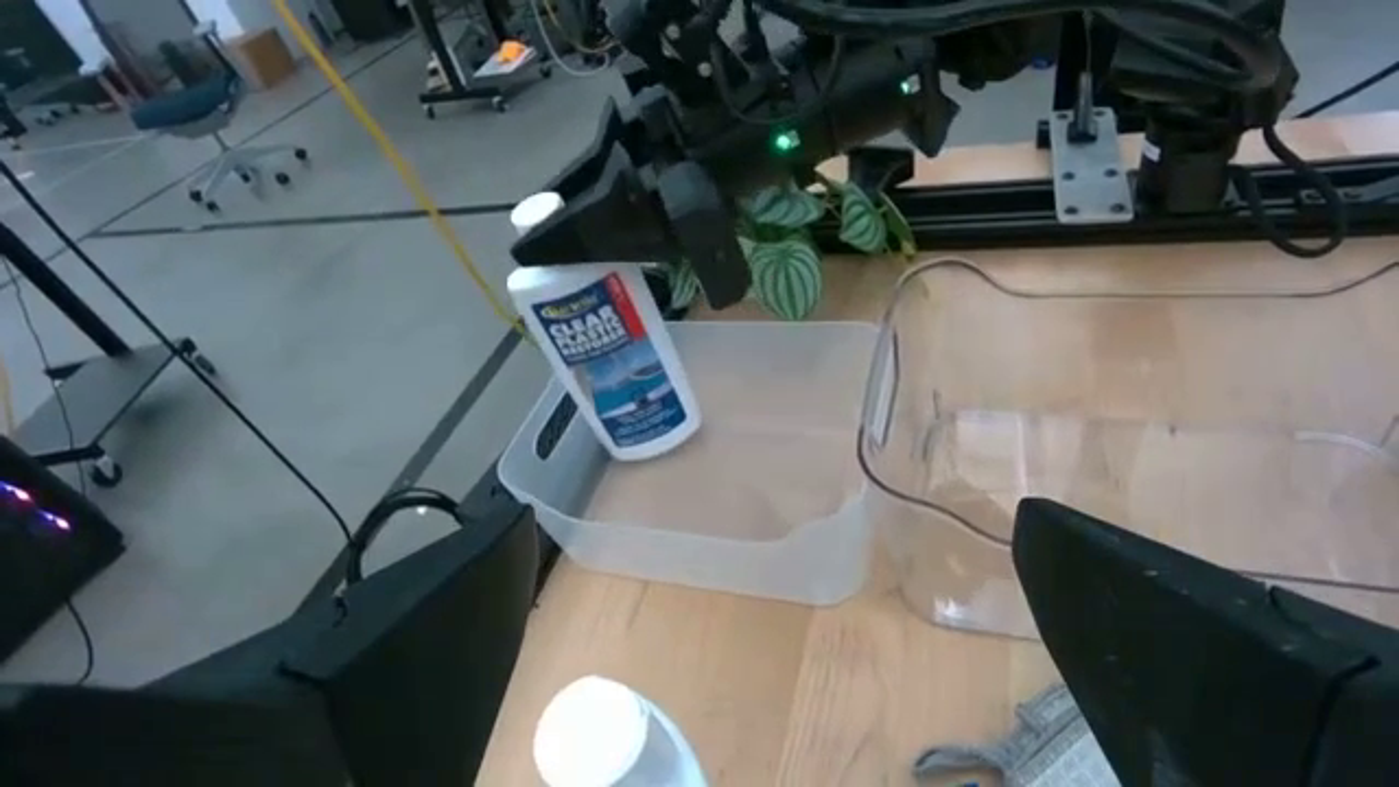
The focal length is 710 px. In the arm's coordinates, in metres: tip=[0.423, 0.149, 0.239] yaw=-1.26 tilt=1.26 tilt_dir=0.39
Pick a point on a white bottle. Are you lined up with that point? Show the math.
White bottle: pixel (619, 359)
Spot straight below the gripper: below the picture
Gap right in the picture ≈ -0.093 m
Gap up in the picture ≈ 0.259 m
Picture right, in the arm's axes = (cos(yaw), sin(yaw)) = (cos(-1.26), sin(-1.26)) = (0.306, -0.952)
Picture up, in the arm's axes = (-sin(yaw), cos(yaw)) = (0.952, 0.306)
Move = gap right × picture right + gap up × picture up = -0.093 × (0.306, -0.952) + 0.259 × (0.952, 0.306) = (0.218, 0.168) m
New position = tip + move = (0.423, 0.149) + (0.218, 0.168) = (0.641, 0.317) m
Distance to move = √(0.218² + 0.168²) = 0.275 m
Lined up (within 0.02 m)? 0.275 ≥ 0.02, so no
